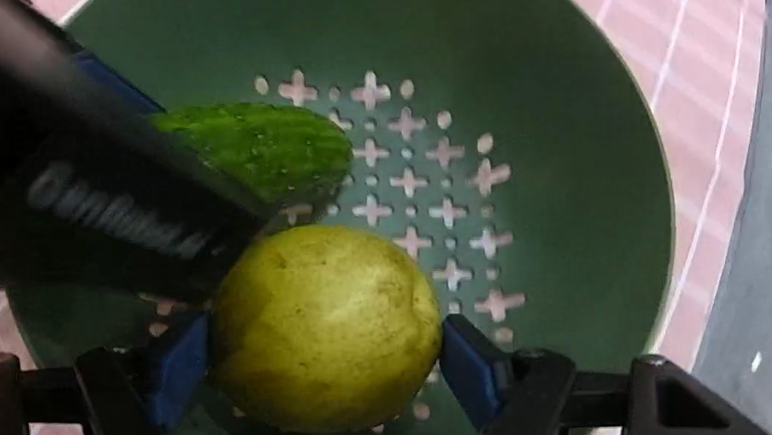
In a mirror-image copy of this picture, where would the colander be relative to the round yellow-green fruit at x=324, y=316: left or right?
Answer:
Left.
Would a stick that only spans the distance from the camera to the round yellow-green fruit at x=324, y=316 be long enough to touch the colander from the camera?
Answer:
No.
After rotating the picture half a turn, is the round yellow-green fruit at x=324, y=316 on the left or right of the colander?
Answer:
Right.
If something moved straight from the lens to each object at the same pace, which trip, to the cucumber or the round yellow-green fruit at x=324, y=316, would be slower?
Answer:
The cucumber.
